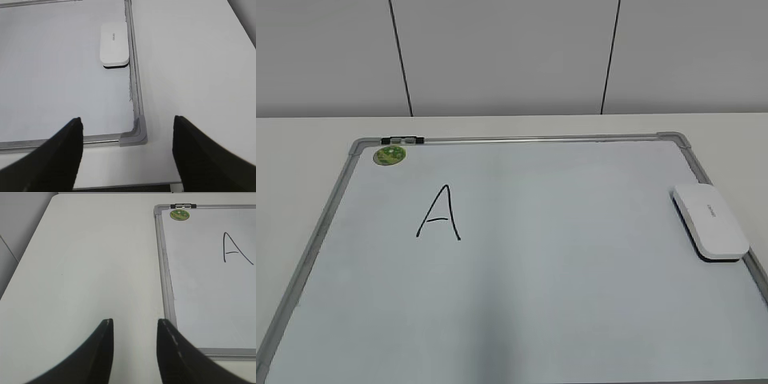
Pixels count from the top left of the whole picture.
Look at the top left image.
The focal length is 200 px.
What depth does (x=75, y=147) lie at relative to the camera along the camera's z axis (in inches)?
4.08

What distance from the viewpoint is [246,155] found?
0.314 m

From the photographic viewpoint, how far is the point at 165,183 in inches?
11.91

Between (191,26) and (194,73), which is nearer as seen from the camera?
(194,73)

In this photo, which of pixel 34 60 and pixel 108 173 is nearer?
pixel 108 173

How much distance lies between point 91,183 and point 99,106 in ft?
0.437

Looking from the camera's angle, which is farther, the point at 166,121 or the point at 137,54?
the point at 137,54

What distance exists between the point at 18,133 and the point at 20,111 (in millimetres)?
49

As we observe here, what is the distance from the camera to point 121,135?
337 mm

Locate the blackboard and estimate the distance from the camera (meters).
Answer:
(134, 100), 0.374 meters

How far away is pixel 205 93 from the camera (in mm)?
384

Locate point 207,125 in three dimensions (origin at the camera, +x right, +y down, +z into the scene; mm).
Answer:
(138, 64, 347)

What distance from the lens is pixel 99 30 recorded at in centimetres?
50.8

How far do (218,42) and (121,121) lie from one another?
0.296 meters

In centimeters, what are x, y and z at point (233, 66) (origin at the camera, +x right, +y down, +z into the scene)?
(21.8, -4.6, 41.5)

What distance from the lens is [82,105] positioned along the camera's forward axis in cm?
38.4

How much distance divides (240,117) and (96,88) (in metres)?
0.275

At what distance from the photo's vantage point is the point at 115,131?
1.135 ft
